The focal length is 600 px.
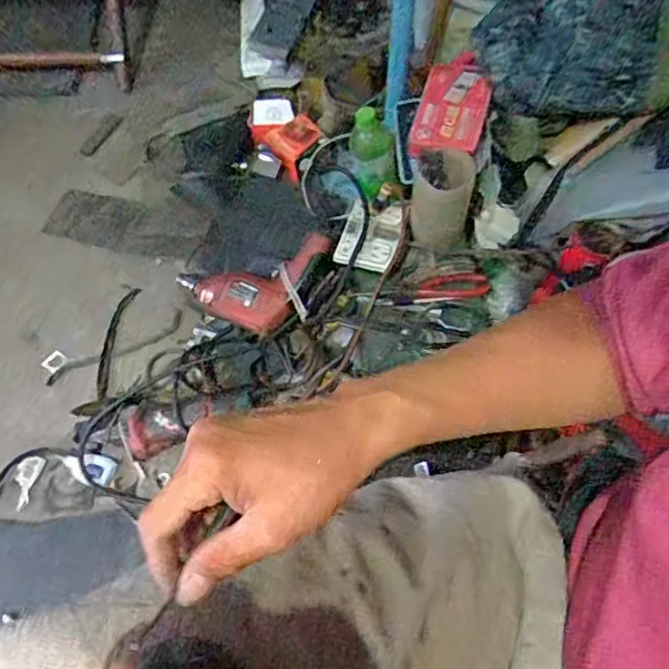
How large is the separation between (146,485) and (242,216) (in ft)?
1.443

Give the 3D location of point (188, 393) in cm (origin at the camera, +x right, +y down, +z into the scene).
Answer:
(-21.2, 8.5, 86.1)

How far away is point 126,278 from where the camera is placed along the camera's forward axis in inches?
38.66

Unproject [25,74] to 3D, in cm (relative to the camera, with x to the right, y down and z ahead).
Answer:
(-58.6, -49.5, 113.2)

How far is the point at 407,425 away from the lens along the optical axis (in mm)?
325

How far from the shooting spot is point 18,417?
88.2 centimetres

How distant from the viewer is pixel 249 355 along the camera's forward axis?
868 millimetres

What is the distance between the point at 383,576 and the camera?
0.382 meters

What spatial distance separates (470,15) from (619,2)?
0.232 m

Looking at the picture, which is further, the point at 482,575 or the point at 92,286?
the point at 92,286

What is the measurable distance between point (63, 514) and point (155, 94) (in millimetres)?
742

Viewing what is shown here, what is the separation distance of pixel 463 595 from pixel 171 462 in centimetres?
56.1

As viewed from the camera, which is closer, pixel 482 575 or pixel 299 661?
pixel 299 661

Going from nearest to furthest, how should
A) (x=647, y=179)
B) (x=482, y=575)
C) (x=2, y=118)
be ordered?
1. (x=482, y=575)
2. (x=647, y=179)
3. (x=2, y=118)

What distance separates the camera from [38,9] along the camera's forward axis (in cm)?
102.9

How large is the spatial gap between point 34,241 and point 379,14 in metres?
0.687

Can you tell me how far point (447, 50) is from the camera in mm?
868

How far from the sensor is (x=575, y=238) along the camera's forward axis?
0.780 metres

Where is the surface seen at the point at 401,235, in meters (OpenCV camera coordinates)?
(0.090, -0.133, 0.804)

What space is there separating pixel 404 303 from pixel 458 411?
0.422 metres

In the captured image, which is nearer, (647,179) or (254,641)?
(254,641)

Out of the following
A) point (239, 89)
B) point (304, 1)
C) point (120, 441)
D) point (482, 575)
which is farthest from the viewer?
point (239, 89)

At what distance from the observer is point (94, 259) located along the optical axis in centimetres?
101.5
